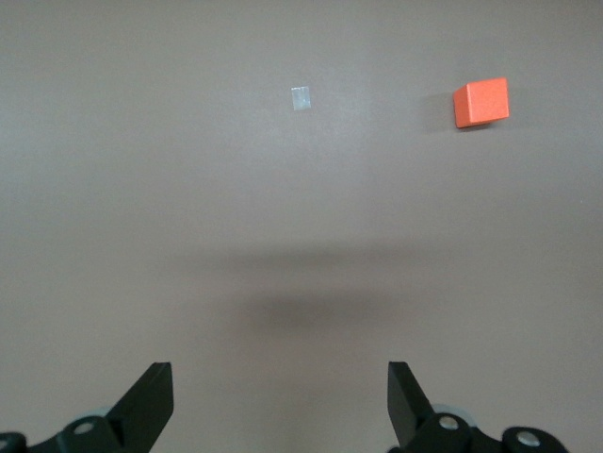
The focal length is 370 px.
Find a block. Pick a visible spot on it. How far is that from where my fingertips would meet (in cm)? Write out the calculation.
Where the fingertips would meet: at (281, 368), depth: about 16.4 cm
Block: at (482, 101), depth: about 45.0 cm
Ahead = object depth - fingertip depth = 45.0 - 16.4 = 28.6 cm
Right of the fingertips: about 23.2 cm
Down from the fingertips: about -22.3 cm
Distance = sqrt(ahead^2 + right^2 + down^2) = sqrt(28.6^2 + 23.2^2 + (-22.3)^2) = 43.1 cm
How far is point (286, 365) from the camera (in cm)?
56.3
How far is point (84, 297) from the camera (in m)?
0.56
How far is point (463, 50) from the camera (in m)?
0.49
